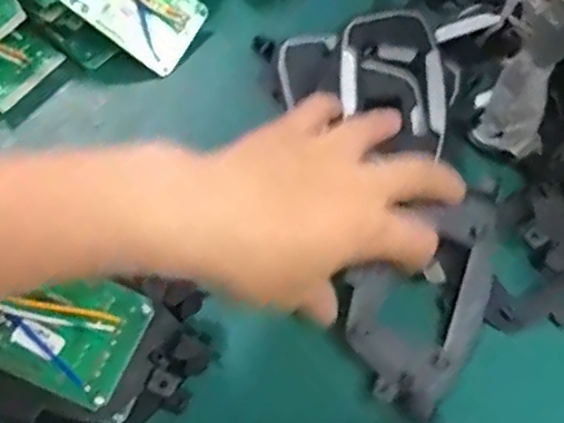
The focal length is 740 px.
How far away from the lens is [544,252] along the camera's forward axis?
36.3 cm

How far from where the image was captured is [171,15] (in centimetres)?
42.4

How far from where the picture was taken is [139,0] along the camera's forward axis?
1.363ft

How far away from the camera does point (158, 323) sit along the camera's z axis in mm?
327

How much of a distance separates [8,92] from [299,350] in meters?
0.213

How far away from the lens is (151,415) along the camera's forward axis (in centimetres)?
33.6

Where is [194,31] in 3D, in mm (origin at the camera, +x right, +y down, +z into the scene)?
(-51, -105, 429)

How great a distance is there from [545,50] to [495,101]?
0.033 m

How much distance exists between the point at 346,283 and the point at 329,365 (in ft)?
0.127

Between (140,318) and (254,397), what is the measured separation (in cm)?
6.6

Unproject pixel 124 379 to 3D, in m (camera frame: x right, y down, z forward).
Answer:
(-0.065, 0.070, 0.314)

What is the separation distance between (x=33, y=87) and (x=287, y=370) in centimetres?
21.1

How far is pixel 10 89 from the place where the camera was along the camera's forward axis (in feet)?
1.339

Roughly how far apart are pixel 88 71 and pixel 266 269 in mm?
199

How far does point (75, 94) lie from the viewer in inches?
16.36

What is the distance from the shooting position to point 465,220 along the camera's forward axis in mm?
364

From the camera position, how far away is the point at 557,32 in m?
0.321

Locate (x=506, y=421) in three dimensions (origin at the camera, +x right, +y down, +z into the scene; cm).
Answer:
(10.1, 9.4, 32.8)

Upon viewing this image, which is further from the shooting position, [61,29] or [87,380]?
[61,29]
